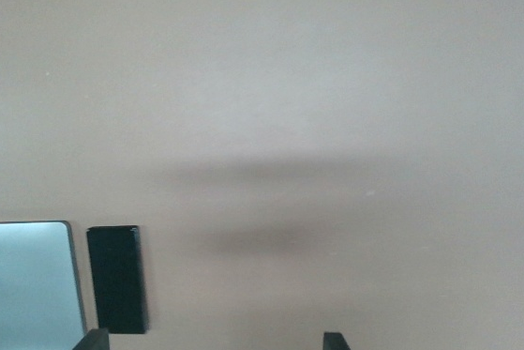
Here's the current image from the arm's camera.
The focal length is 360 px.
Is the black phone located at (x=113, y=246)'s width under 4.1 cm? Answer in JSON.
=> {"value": false}
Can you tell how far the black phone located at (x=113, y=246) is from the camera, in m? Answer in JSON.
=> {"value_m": 0.498}
